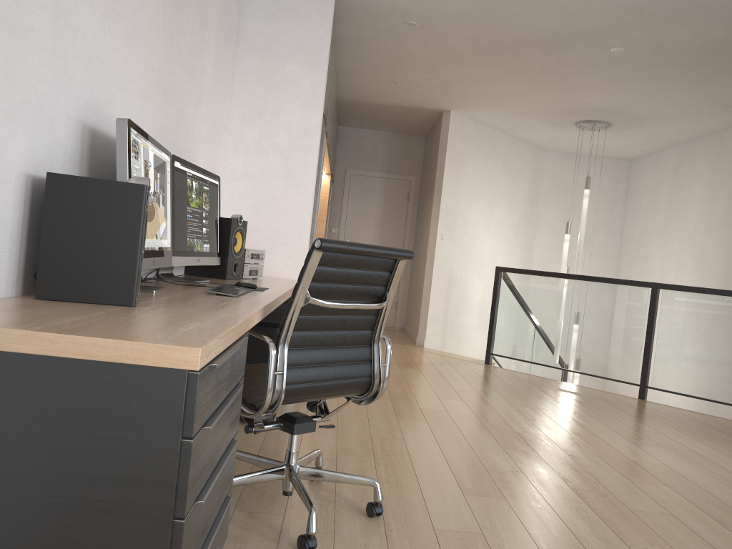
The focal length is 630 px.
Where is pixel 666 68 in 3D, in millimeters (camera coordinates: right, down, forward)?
(2395, -1637, 5050)

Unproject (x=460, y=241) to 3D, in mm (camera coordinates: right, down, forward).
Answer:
(1116, -386, 7529)

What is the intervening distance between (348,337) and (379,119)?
6189 millimetres

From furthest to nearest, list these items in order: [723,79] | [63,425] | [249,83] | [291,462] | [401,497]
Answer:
[723,79]
[249,83]
[401,497]
[291,462]
[63,425]

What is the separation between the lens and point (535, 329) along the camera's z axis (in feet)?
20.1

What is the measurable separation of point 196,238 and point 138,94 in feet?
2.40

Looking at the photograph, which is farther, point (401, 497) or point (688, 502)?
point (688, 502)

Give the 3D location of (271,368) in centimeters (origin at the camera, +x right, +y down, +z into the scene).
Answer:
(-29, 29, 196)

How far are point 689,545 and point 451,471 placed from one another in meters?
1.00

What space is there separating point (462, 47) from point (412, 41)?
16.1 inches

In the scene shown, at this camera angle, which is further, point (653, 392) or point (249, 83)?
point (653, 392)

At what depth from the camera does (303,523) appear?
221cm

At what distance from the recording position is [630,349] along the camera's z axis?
217 inches

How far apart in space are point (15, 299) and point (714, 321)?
507cm

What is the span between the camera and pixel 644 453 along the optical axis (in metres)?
3.65

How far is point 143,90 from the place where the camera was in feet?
8.05

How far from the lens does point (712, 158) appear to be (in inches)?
270

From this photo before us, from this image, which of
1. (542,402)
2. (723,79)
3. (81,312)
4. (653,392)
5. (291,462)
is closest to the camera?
(81,312)

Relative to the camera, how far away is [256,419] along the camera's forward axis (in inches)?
83.8

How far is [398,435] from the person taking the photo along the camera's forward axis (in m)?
3.46

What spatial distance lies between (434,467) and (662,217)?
607cm

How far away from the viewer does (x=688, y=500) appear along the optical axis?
9.56ft

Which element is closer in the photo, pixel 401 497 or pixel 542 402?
pixel 401 497
